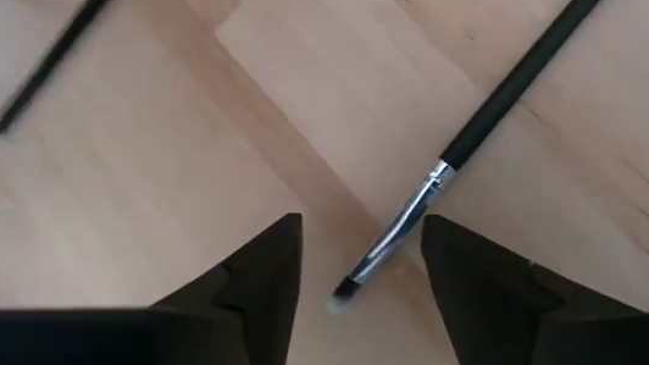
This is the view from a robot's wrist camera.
The gripper must shift which way to line up with the dark-handled paintbrush at (510, 78), left or right?
1. right
2. left
1.
Where along the depth axis is the dark-handled paintbrush at (510, 78), counting from the camera?
1. 9.8 centimeters
2. 5.4 centimeters
1.
In the image seen by the wrist camera, must the arm shift upward or downward to aim at the dark-handled paintbrush at (510, 78)?
1. down
2. up
2.
